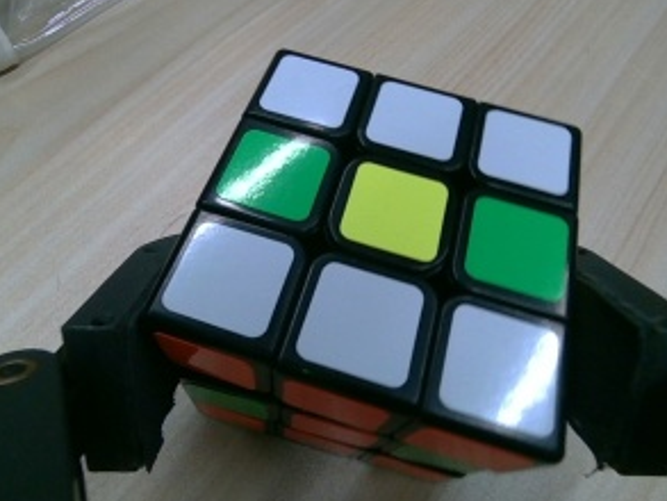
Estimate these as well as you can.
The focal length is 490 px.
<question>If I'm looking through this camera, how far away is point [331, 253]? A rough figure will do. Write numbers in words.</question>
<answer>Six centimetres</answer>
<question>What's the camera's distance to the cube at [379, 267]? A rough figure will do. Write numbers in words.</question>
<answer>Six centimetres</answer>
